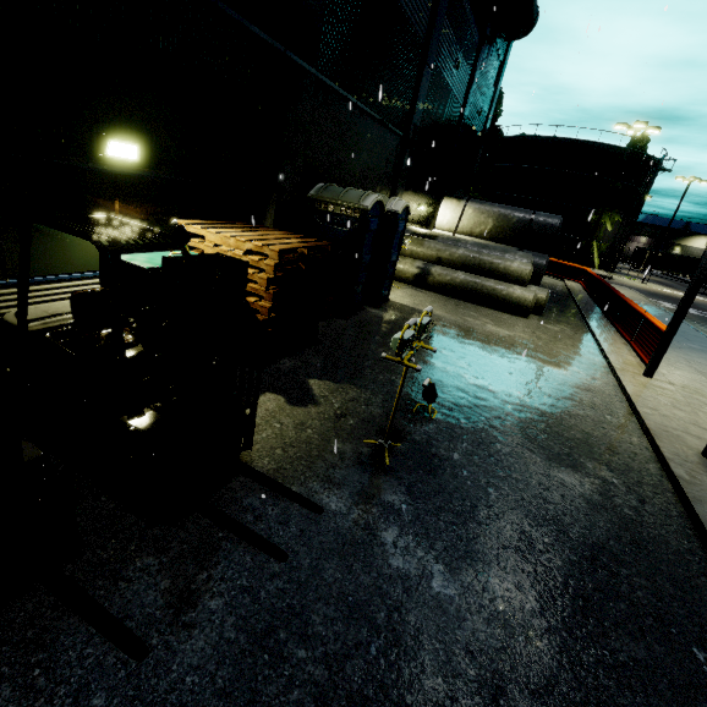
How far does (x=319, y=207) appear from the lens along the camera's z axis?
9.10m

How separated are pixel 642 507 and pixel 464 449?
2.24 m

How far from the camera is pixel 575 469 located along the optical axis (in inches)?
219

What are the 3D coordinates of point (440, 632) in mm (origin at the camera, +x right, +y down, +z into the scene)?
(658, 2112, 3045)

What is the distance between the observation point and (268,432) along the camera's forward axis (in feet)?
15.9

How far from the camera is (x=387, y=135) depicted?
1316 cm

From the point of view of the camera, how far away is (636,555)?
426cm

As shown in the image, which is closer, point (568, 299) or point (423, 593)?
point (423, 593)

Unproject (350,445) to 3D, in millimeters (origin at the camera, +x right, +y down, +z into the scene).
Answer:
(-44, 1156, 4954)

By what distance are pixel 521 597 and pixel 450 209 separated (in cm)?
1870

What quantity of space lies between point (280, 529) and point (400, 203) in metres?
9.01

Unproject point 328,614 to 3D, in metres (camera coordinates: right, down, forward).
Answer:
(-0.19, 1.95, 2.98)

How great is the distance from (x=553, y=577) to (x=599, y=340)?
35.2 ft

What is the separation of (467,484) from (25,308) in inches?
196

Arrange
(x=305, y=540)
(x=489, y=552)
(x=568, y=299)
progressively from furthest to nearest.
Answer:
(x=568, y=299), (x=489, y=552), (x=305, y=540)

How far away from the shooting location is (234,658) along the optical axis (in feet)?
8.48

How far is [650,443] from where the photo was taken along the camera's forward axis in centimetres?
675

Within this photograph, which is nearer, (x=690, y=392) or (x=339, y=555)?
(x=339, y=555)

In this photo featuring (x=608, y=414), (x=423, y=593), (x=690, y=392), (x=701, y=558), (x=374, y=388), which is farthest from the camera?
(x=690, y=392)

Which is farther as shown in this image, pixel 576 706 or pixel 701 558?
pixel 701 558

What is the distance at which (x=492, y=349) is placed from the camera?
985 cm

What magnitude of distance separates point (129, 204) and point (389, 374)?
5063 mm

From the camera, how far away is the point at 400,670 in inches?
108
